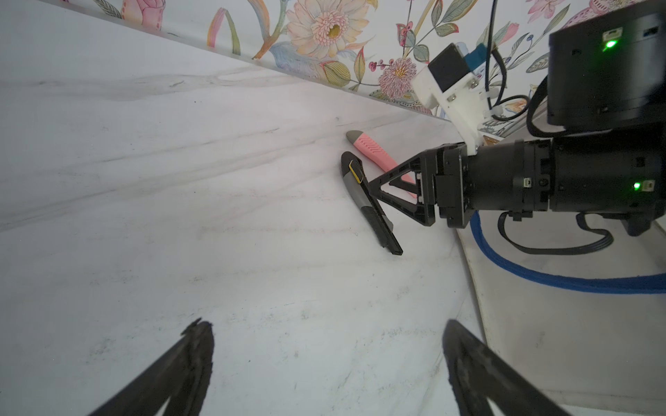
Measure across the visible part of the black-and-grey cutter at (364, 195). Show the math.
True size ≈ 15.0 cm
Opposite edges: (343, 152), (393, 254)
Apparent size = √((393 − 343)² + (254 − 152)²) = 114 px
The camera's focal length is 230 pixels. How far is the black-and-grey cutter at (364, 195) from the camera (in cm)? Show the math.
Distance from the camera = focal length × true size / apparent size = 230 × 15.0 / 114 = 30.3 cm
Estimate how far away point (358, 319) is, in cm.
25.7
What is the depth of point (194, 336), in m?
0.084
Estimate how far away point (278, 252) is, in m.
0.252
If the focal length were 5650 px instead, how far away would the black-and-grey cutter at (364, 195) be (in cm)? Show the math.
Distance from the camera = focal length × true size / apparent size = 5650 × 15.0 / 114 = 743.4 cm
